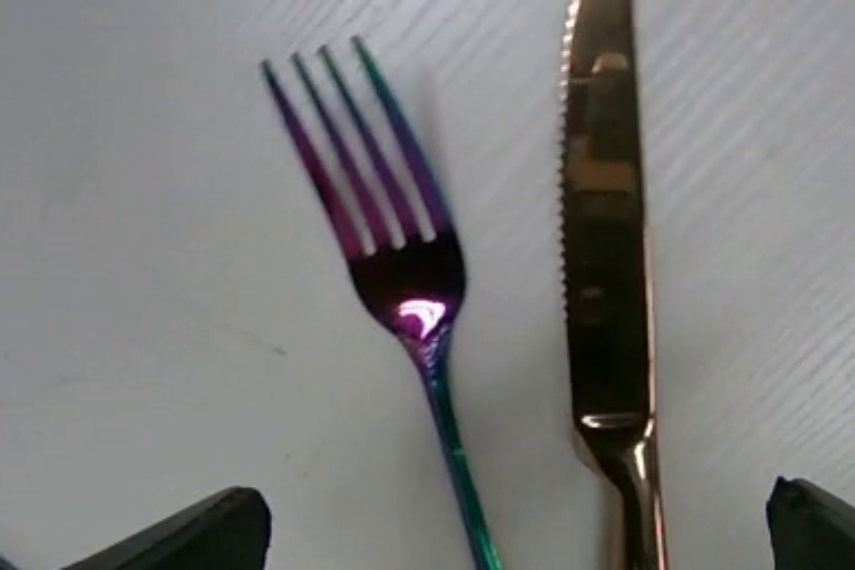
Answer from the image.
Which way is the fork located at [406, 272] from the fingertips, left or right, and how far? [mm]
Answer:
27 mm to the left
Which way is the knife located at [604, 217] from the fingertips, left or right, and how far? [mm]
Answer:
18 mm to the right
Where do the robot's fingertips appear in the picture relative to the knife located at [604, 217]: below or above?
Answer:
below
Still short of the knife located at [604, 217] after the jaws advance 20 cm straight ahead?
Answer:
no
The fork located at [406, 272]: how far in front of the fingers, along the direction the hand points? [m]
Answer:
0.069 m
